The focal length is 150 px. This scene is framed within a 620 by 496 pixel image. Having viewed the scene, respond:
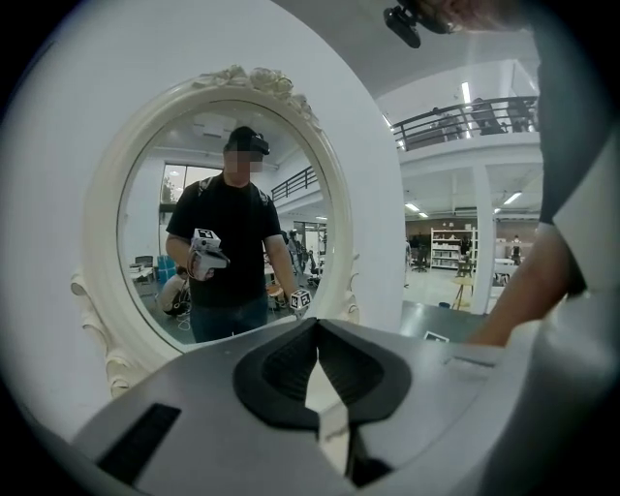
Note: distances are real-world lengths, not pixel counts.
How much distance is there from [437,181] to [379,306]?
11.210 ft

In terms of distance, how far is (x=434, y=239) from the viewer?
15.325 feet

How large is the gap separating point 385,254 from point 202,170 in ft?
19.153

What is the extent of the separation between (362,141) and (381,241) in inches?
16.72

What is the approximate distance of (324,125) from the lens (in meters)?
0.340

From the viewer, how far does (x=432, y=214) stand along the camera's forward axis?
186.90 inches

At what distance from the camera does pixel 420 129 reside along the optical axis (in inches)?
81.57

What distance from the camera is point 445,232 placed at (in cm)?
445.1

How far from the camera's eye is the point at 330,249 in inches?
16.56

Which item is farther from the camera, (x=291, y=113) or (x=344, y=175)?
(x=344, y=175)

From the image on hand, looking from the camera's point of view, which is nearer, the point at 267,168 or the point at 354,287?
the point at 354,287

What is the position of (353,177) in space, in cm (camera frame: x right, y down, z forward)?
(12.9, -22.5, 43.7)

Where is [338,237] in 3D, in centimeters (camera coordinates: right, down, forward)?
(7.2, -2.7, 41.0)

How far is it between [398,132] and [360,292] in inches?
141.35

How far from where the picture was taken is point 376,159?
592 mm

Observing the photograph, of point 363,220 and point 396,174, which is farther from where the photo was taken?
point 396,174

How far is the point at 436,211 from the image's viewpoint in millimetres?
4646
